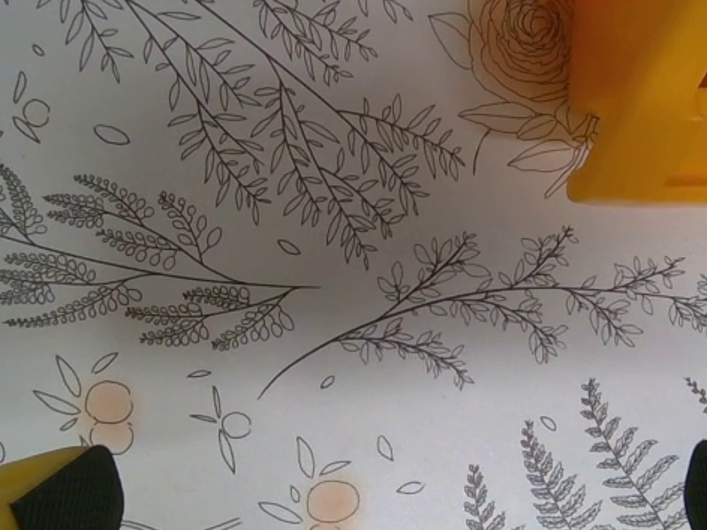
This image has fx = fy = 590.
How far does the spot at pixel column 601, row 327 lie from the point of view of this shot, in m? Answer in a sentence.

The spot at pixel column 601, row 327 sits 0.149 metres from the camera.

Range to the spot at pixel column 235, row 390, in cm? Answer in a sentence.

The spot at pixel column 235, row 390 has a depth from the camera of 14.1 centimetres.

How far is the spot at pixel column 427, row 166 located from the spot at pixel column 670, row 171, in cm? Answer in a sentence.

The real-world distance between the spot at pixel column 427, row 166 and the spot at pixel column 670, row 171 is approximately 5.5 centimetres.

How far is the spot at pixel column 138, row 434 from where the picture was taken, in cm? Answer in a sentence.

Measured from the camera, the spot at pixel column 138, row 434 is 13.9 centimetres away.

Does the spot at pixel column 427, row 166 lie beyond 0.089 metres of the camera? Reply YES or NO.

YES

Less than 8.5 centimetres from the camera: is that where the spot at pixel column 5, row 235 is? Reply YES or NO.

NO

